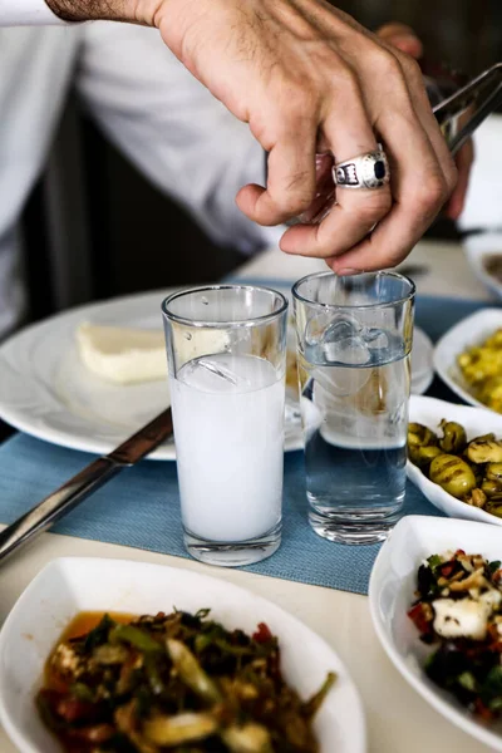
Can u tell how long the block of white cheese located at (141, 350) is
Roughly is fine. About 0.10 m.
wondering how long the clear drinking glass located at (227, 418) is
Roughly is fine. About 0.13 m.
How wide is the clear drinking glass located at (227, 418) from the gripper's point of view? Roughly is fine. About 0.05 m.
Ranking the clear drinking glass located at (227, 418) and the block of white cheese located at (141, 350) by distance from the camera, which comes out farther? The block of white cheese.
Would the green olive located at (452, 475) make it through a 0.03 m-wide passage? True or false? True.
